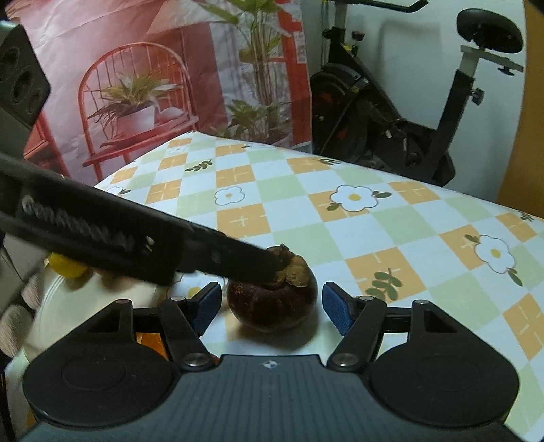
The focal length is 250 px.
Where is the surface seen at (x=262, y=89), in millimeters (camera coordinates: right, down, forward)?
(-32, -533, 899)

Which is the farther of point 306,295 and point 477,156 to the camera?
point 477,156

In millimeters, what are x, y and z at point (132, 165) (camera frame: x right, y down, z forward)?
(-290, -125, 467)

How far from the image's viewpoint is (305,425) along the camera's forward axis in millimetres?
36

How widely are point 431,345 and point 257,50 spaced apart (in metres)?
1.021

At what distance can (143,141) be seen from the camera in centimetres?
78.9

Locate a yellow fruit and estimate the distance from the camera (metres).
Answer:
(66, 269), 0.204 metres

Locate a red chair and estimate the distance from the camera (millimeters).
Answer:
(136,102), 702 millimeters

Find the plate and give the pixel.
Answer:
(88, 303)

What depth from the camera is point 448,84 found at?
72.3cm

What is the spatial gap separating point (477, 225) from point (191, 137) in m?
0.561

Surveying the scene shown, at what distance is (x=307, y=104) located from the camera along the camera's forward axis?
1014 millimetres

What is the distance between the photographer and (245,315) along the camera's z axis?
0.131m

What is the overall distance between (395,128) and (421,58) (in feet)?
1.790

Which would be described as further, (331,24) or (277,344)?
(331,24)

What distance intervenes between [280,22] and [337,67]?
30.5 cm

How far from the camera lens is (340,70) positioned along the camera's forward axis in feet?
2.922

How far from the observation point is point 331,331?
16.7 cm

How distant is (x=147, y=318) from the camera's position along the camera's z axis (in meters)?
0.083

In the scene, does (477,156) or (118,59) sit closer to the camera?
(118,59)
